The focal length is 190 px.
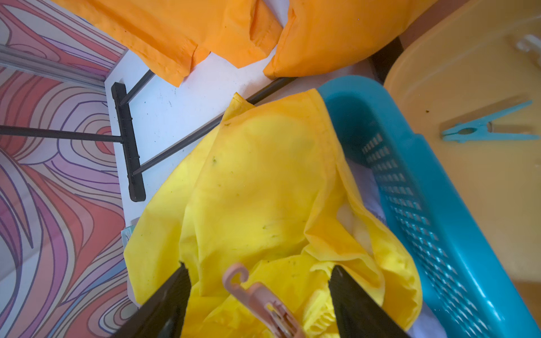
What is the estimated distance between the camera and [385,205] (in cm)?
20.7

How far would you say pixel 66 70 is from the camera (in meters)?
0.567

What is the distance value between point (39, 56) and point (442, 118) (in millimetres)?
895

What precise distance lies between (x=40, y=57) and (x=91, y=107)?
151mm

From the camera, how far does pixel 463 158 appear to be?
180mm

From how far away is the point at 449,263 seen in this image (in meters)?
0.124

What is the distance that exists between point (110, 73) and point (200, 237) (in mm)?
726

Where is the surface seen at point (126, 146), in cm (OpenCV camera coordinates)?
(-35.7, -5.5, 50.2)

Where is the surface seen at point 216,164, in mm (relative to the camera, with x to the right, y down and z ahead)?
(-39, -4, 167)

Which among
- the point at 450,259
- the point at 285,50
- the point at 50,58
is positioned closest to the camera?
the point at 450,259

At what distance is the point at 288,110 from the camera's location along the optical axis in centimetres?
14.9

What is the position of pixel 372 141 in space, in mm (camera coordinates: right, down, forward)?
(96, -22, 163)

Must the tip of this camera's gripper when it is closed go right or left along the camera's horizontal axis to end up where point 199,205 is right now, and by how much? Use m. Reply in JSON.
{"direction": "left", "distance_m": 0.056}

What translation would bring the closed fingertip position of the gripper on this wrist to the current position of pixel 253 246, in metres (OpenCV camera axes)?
(-0.007, 0.010, 0.064)

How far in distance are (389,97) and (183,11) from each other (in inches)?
11.49

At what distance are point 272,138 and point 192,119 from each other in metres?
0.294

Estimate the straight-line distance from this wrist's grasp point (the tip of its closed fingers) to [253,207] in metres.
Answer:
0.067

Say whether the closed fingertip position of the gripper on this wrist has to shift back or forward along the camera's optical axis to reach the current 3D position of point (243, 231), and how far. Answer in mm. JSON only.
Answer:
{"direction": "forward", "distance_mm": 67}

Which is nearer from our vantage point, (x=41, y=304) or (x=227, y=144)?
(x=227, y=144)

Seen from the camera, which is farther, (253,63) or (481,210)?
(253,63)

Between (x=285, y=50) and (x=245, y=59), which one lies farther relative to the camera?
(x=245, y=59)

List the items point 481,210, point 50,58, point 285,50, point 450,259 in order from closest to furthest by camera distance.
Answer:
point 450,259, point 481,210, point 285,50, point 50,58

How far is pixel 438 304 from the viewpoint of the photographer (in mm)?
182

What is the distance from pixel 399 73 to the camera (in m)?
0.159

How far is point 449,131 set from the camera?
17.9cm

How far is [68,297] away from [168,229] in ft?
1.618

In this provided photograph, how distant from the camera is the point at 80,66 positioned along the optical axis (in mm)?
581
